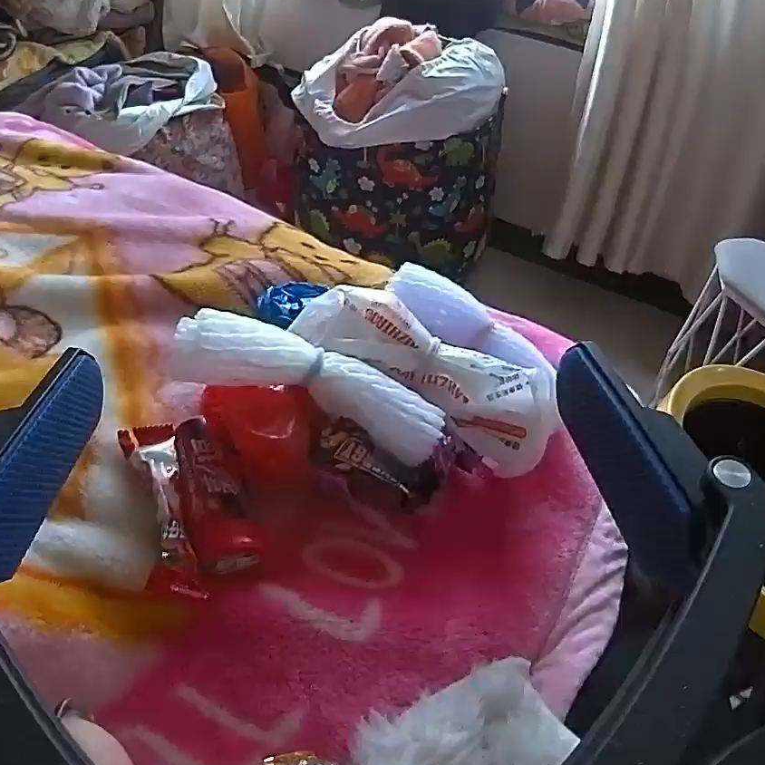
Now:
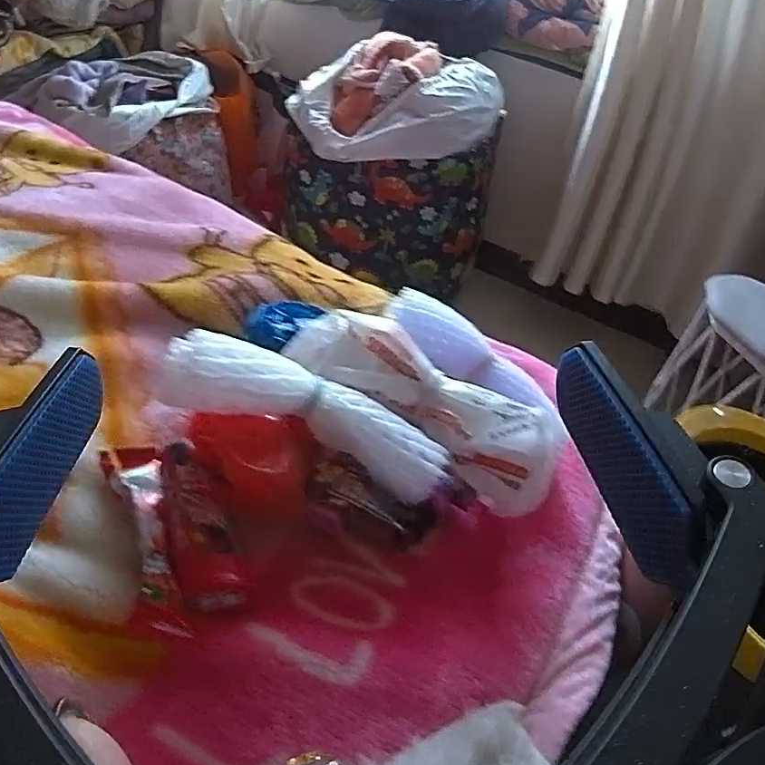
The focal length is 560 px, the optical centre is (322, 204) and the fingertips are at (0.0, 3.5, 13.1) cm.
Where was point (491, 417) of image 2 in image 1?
[488, 380]
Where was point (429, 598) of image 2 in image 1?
[436, 557]
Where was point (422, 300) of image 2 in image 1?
[422, 273]
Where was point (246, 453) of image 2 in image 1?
[252, 422]
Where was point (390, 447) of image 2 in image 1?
[390, 411]
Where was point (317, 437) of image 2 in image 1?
[320, 404]
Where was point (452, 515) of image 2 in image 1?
[456, 476]
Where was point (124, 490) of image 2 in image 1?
[143, 466]
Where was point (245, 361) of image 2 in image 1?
[247, 335]
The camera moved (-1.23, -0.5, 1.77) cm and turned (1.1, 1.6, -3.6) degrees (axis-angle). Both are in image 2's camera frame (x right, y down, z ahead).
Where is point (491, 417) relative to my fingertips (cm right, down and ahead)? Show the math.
Same point in image 1: (488, 380)
Lens distortion: too large to triangulate
Estimated depth ~ 26.1 cm
Right of the camera ~ 8.6 cm
Down from the camera ~ 10.8 cm
From the fingertips = (right, down, depth) - fingertips = (8.6, 10.8, 26.1) - (0.0, 3.5, 13.1) = (8.6, 7.3, 13.0) cm
Between the fingers? no
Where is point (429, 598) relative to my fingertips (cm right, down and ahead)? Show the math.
Same point in image 1: (436, 557)
Lens distortion: too large to triangulate
Estimated depth ~ 22.2 cm
Right of the camera ~ 5.2 cm
Down from the camera ~ 19.4 cm
From the fingertips = (right, down, depth) - fingertips = (5.2, 19.4, 22.2) - (0.0, 3.5, 13.1) = (5.2, 15.9, 9.1) cm
Between the fingers? no
